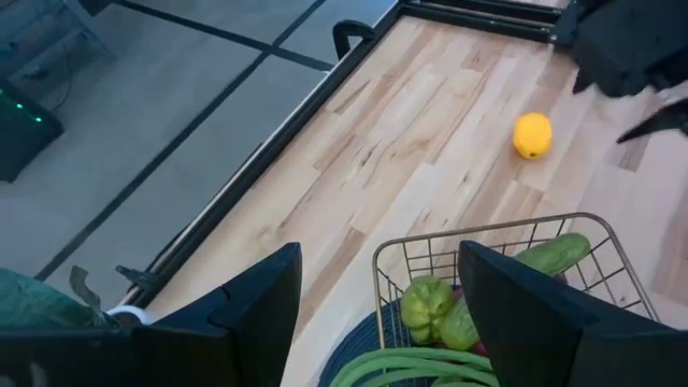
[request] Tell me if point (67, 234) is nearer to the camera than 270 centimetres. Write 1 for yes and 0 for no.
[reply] 1
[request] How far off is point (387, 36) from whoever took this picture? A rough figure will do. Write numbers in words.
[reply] seventy-three centimetres
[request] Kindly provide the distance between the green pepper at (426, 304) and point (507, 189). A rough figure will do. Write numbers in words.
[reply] twenty-four centimetres
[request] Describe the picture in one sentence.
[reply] A gripper's dark fingers reach over a wire basket of vegetables on a wooden table, with a yellow fruit lying farther back.
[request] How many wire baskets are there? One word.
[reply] One
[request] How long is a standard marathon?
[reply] About 42.2 kilometres
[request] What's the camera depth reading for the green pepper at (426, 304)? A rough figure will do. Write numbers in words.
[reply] thirty-four centimetres
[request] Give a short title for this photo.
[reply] Gripper above a vegetable basket
